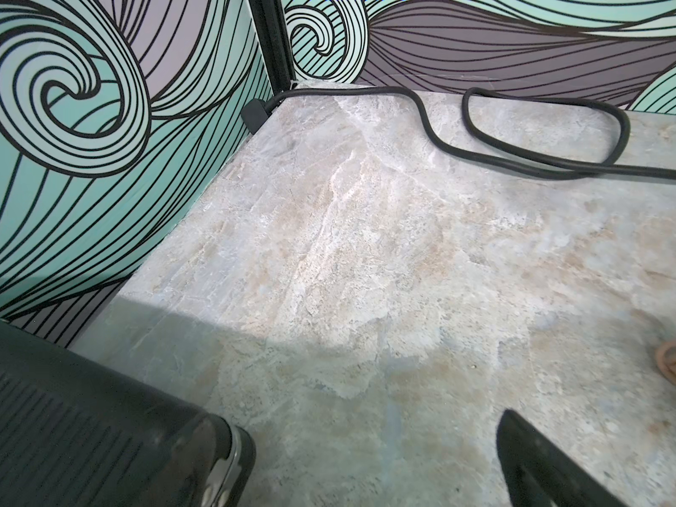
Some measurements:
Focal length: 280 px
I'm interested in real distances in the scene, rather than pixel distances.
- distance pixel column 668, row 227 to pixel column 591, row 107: 180 mm
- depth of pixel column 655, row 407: 135 mm
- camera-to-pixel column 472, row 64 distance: 342 mm
